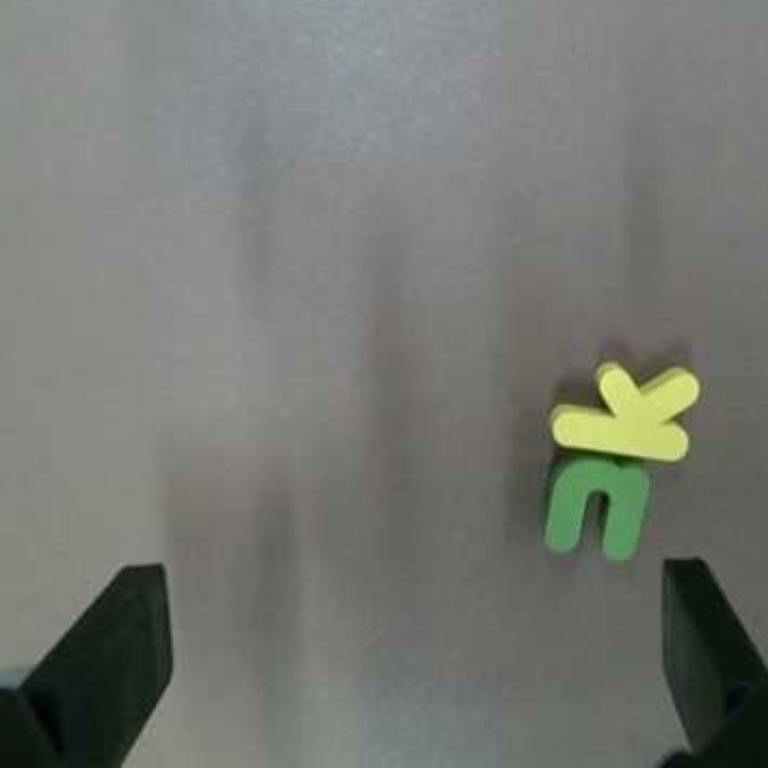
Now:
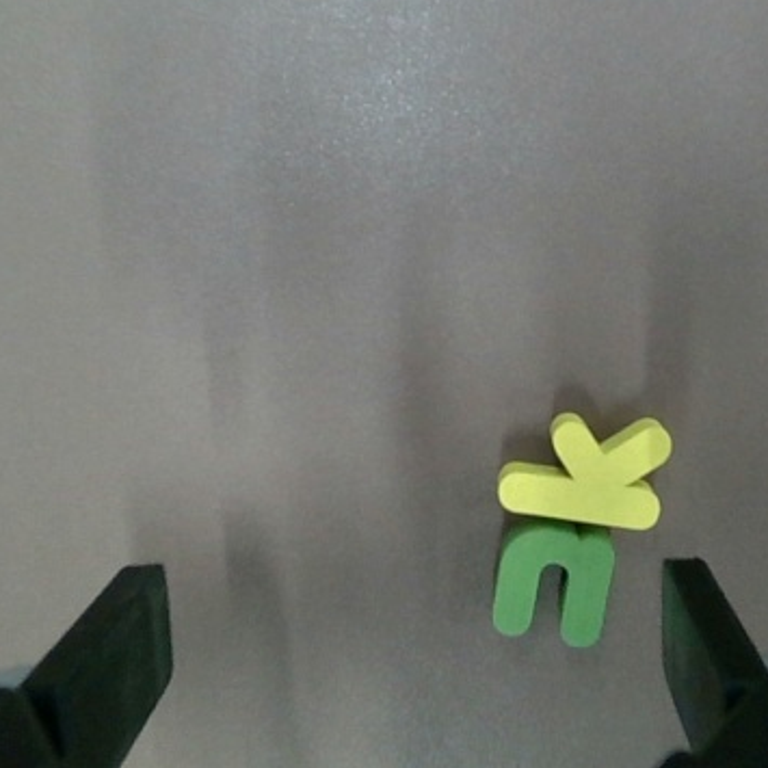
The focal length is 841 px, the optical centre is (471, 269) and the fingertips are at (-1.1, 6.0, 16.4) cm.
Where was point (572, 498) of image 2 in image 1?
[614, 434]
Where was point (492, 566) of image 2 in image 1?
[543, 493]
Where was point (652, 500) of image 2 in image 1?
[681, 436]
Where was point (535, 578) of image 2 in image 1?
[582, 503]
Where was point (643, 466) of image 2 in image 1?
[675, 407]
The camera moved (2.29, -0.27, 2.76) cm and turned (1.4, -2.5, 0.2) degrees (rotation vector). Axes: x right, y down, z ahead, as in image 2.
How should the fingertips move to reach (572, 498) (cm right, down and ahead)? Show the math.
Match in image 1: (614, 434)
Lens distortion: small
With the camera's turn undone = (614, 434) rotated by (-1.4, 2.5, -0.2) degrees = (654, 456)
Parallax in x = 654 − 572 = 82 px
Pixels from centre = 654 − 471 = 183 px
Depth = (focal length × move right − pixels from centre × move ahead) ÷ parallax = (841 × 2.29 − 183 × 2.76) ÷ 82 = (1925.89 − 505.08) ÷ 82 = 1420.81 ÷ 82 = 17.3 cm
Right of the camera = (x − centre x) × depth ÷ focal length = (572 − 471) × 17.3 ÷ 841 = 2.1 cm
Down from the camera = (y − centre y) × depth ÷ focal length = (498 − 269) × 17.3 ÷ 841 = 4.7 cm
From the fingertips = (right, down, depth) − fingertips = (2.1, 4.7, 17.3) − (-1.1, 6.0, 16.4) = (3.2, -1.3, 0.9) cm
Between the fingers? maybe
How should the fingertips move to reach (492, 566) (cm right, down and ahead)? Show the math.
Match in image 1: (543, 493)
Lens distortion: small
With the camera's turn undone = (543, 493) rotated by (-1.4, 2.5, -0.2) degrees = (582, 516)
Parallax in x = 582 − 492 = 90 px
Pixels from centre = 582 − 471 = 111 px
Depth = (focal length × move right − pixels from centre × move ahead) ÷ parallax = (841 × 2.29 − 111 × 2.76) ÷ 90 = (1925.89 − 306.36) ÷ 90 = 1619.53 ÷ 90 = 18.0 cm
Right of the camera = (x − centre x) × depth ÷ focal length = (492 − 471) × 18.0 ÷ 841 = 0.4 cm
Down from the camera = (y − centre y) × depth ÷ focal length = (566 − 269) × 18.0 ÷ 841 = 6.4 cm
From the fingertips = (right, down, depth) − fingertips = (0.4, 6.4, 18.0) − (-1.1, 6.0, 16.4) = (1.5, 0.4, 1.6) cm
Between the fingers? no
